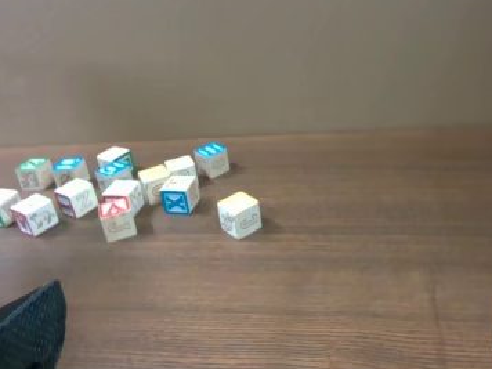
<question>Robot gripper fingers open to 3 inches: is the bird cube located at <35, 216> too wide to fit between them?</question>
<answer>no</answer>
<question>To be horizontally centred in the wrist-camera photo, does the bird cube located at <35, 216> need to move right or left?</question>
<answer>right</answer>
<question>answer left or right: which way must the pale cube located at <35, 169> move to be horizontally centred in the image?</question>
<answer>right</answer>
